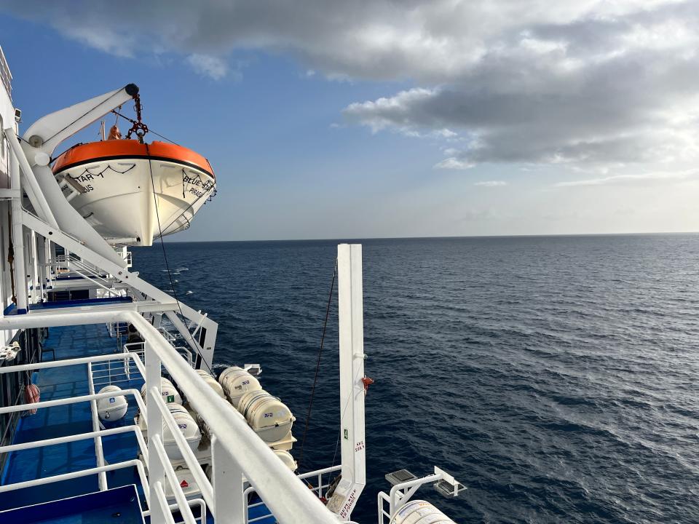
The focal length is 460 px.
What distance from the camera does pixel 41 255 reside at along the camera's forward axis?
73.0ft

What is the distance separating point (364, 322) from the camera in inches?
1606

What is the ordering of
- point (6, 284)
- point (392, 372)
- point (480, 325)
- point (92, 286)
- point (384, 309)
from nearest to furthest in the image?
point (6, 284) → point (92, 286) → point (392, 372) → point (480, 325) → point (384, 309)

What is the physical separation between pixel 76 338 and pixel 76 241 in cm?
902

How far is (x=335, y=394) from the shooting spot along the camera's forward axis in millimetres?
23391

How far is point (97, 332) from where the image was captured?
781 inches

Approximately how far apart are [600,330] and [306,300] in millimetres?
29834

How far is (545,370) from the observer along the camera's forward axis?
27.0 meters

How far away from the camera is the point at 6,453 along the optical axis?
7.52 metres

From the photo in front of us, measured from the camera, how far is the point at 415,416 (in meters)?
20.7

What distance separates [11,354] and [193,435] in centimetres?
424

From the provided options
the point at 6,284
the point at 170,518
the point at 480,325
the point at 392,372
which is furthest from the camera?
the point at 480,325

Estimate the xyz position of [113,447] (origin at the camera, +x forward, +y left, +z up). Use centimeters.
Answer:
(832, 431, -339)

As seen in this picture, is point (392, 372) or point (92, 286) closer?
point (92, 286)

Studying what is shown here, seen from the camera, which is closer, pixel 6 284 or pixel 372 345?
pixel 6 284

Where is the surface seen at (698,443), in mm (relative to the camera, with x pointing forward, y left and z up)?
(19125, -14628, -7611)

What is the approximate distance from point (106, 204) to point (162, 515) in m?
12.6

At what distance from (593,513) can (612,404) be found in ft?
30.7

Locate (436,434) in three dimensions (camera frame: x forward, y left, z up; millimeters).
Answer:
(19266, -3672, -7298)

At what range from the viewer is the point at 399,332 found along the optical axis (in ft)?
118

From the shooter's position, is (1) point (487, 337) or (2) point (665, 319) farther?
(2) point (665, 319)

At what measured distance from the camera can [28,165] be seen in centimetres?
1080

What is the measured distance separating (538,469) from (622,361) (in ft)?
54.6
